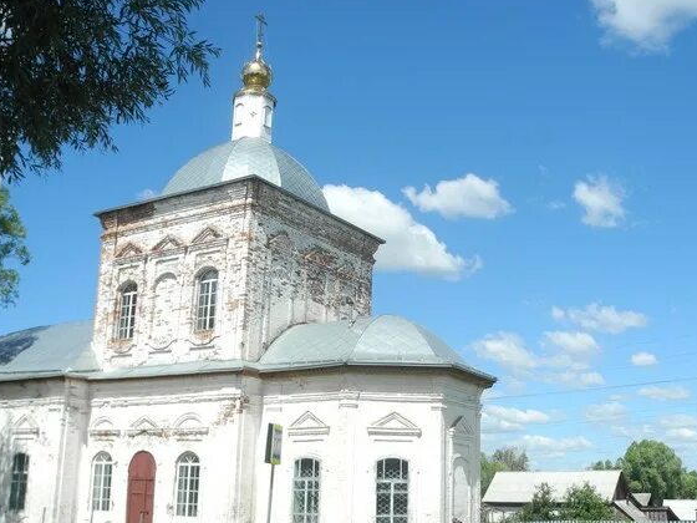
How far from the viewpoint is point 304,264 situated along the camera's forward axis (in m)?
22.9

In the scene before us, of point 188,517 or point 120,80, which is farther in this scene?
point 188,517

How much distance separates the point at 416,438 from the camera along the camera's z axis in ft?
60.0

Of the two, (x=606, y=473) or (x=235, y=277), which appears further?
(x=606, y=473)

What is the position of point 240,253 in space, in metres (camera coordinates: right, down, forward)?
(-2.77, -0.20, 21.26)

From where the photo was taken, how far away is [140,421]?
71.0 ft

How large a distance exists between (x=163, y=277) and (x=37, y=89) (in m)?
15.3

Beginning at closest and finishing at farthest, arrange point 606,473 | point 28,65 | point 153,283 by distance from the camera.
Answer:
1. point 28,65
2. point 153,283
3. point 606,473

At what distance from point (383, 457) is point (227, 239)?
7.28 meters

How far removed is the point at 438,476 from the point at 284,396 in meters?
4.29

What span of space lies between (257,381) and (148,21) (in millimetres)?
12753

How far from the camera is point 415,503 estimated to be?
17.9 metres

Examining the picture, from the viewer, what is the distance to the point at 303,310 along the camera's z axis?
74.6 ft

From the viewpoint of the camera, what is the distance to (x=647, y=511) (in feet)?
151

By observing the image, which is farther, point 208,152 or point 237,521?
point 208,152

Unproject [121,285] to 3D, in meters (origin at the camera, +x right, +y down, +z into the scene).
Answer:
(-6.56, 0.72, 24.01)

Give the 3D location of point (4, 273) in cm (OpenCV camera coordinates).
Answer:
(-1184, 44, 2891)

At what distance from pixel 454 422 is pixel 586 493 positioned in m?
20.7

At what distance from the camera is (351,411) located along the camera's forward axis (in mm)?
18509

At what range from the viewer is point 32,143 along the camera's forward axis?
8416mm

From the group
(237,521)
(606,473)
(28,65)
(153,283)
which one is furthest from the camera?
(606,473)

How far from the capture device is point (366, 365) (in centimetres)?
1838

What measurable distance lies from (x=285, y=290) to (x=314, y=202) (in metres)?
3.16
